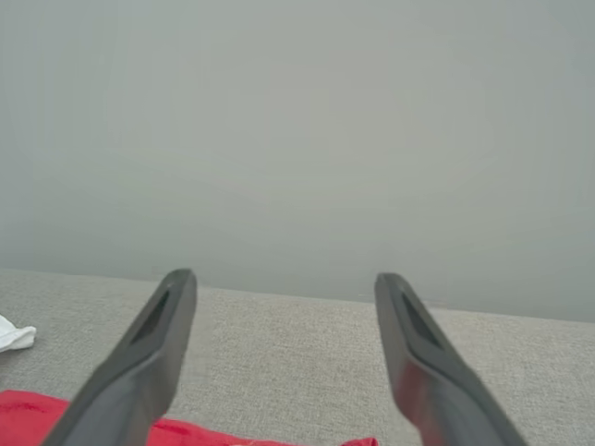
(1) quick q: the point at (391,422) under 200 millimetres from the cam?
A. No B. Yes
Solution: A
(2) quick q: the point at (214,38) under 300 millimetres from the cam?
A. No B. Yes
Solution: A
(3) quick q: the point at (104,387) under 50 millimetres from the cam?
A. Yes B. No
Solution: B
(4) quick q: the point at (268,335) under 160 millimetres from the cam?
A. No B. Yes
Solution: A
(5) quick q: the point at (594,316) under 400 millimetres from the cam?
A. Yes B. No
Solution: B
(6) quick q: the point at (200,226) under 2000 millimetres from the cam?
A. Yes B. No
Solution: A
